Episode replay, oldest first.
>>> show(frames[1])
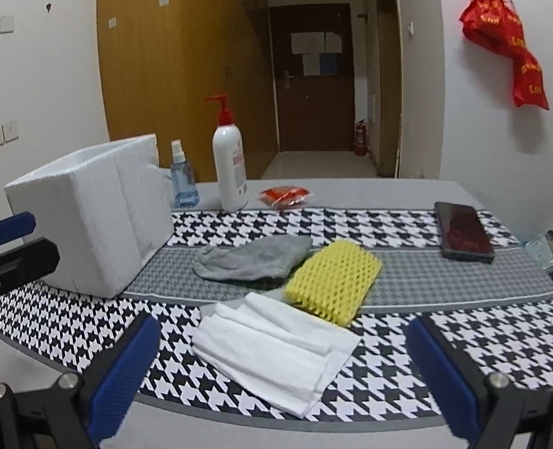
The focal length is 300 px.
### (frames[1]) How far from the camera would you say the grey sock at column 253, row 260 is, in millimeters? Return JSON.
{"answer_mm": 350}

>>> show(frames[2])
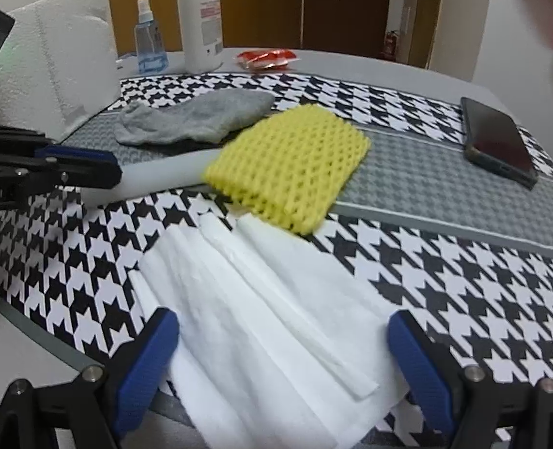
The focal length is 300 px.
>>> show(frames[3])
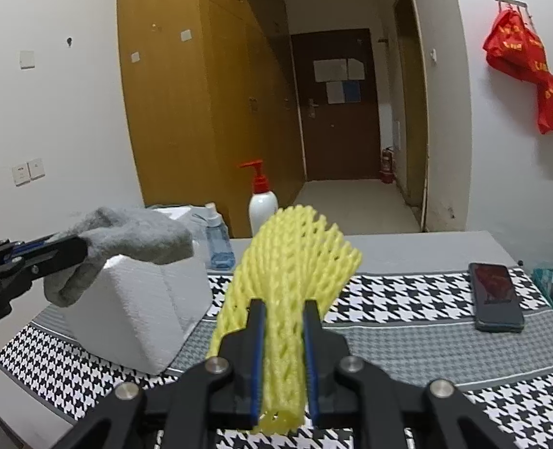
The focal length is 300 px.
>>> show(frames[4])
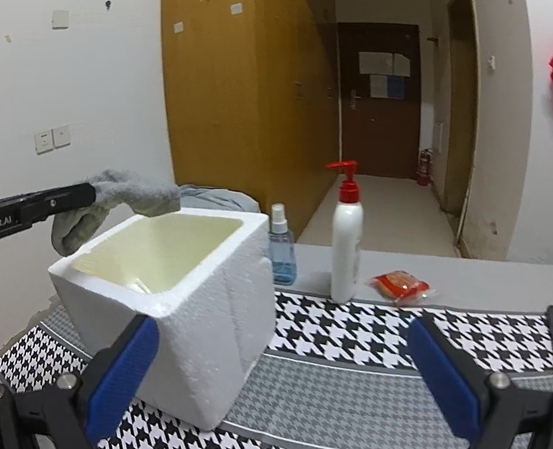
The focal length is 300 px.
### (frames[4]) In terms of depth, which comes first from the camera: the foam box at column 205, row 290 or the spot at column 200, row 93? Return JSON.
{"answer": "foam box at column 205, row 290"}

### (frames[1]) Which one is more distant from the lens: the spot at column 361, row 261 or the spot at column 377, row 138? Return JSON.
{"answer": "spot at column 377, row 138"}

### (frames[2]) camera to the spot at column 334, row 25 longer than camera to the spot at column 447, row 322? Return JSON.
{"answer": true}

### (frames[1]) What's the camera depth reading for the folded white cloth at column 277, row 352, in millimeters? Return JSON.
{"answer_mm": 220}

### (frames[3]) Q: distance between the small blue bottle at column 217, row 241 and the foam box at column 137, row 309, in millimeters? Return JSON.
{"answer_mm": 272}

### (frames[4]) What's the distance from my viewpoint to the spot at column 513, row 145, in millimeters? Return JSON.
{"answer_mm": 1055}

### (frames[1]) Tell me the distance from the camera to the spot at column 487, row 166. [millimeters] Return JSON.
{"answer_mm": 1195}

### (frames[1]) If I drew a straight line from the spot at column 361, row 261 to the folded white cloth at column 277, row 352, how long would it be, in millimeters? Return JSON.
{"answer_mm": 150}

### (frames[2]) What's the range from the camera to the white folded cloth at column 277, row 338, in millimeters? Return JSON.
{"answer_mm": 108}

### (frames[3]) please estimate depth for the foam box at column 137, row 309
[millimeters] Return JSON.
{"answer_mm": 289}

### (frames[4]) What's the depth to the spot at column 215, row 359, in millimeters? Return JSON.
{"answer_mm": 227}

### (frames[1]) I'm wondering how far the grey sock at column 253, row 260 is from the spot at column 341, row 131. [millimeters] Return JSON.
{"answer_mm": 3794}

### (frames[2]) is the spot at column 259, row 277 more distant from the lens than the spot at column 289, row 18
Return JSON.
{"answer": false}

